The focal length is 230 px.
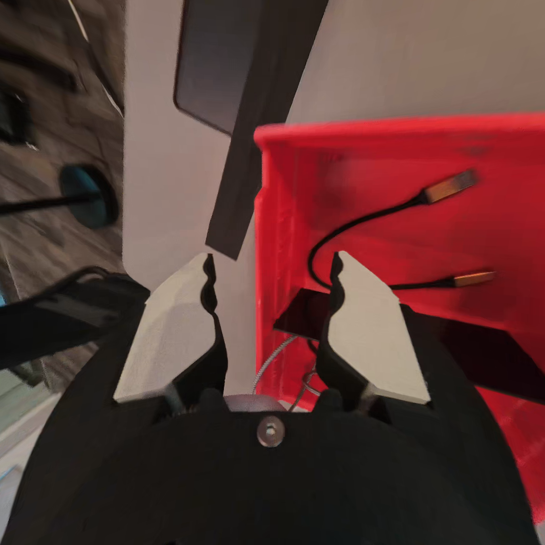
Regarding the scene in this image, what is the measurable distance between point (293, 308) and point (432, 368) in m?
0.155

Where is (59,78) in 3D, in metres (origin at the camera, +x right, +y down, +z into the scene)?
(-1.025, -0.930, 1.098)

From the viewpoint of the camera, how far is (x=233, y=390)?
0.424 meters

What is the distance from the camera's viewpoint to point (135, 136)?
0.269 m

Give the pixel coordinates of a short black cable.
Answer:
(348,227)

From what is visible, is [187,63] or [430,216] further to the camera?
[187,63]

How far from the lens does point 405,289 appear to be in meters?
0.222

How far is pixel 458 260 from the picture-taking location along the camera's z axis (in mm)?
197

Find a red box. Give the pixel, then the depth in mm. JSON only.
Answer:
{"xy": [413, 135], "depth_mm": 105}

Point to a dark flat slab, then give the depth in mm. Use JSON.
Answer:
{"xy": [215, 59], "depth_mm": 204}

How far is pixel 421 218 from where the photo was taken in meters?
0.194

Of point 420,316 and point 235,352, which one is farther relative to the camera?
point 235,352

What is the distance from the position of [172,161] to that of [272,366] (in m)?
0.253

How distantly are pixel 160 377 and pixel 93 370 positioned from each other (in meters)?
0.020

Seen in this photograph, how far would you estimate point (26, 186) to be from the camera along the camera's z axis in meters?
1.613

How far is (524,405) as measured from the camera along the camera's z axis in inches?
6.97

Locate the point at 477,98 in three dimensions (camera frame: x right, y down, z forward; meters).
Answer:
(0.139, -0.118, 0.155)

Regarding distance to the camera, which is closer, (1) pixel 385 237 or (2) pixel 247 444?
(2) pixel 247 444

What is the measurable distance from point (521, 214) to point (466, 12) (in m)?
0.138

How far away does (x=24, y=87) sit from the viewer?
1246 mm
